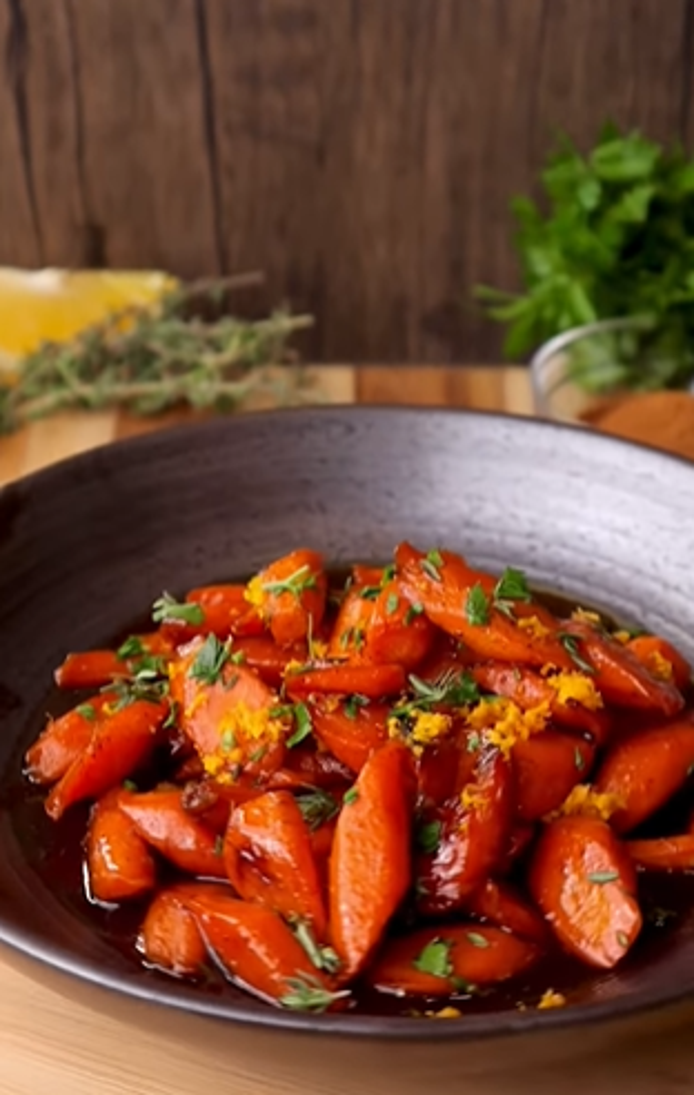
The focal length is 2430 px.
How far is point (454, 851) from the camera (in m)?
0.591
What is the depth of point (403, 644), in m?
0.642
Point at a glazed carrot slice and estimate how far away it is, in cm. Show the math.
Location: (372, 855)
Edge pixels: (348, 975), (392, 742)
Span in pixels = √((392 - 348)² + (975 - 742)²) = 237 px
True span ≈ 5.7 cm
Distance = focal length · true span / span in pixels = 2430 · 5.7 / 237 = 58.4 cm
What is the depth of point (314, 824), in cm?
60.8
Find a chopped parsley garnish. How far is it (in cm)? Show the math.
Location: (310, 993)
Edge pixels: (285, 993), (348, 995)
Span in pixels = √((348 - 285)² + (995 - 993)²) = 63 px
True span ≈ 1.5 cm
Distance = focal length · true span / span in pixels = 2430 · 1.5 / 63 = 57.9 cm
